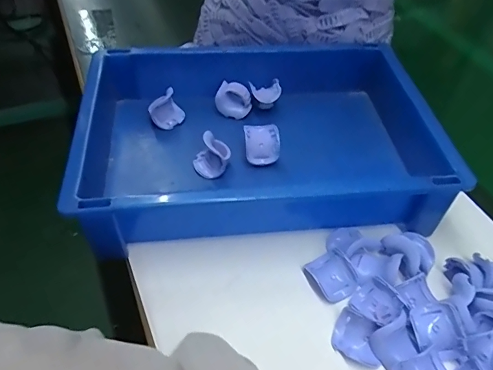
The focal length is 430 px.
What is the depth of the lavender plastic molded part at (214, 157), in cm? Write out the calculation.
Edges: (218, 139), (204, 177)
Actual size ≈ 3.6 cm
Size in the image = √((218 − 204)² + (177 − 139)²) = 40 px
Depth = focal length × actual size ÷ size in the image = 430 × 3.6 ÷ 40 = 38.7 cm
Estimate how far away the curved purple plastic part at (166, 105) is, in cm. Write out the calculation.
Edges: (158, 97), (173, 128)
Actual size ≈ 3.4 cm
Size in the image = √((173 − 158)² + (128 − 97)²) = 34 px
Depth = focal length × actual size ÷ size in the image = 430 × 3.4 ÷ 34 = 43.0 cm
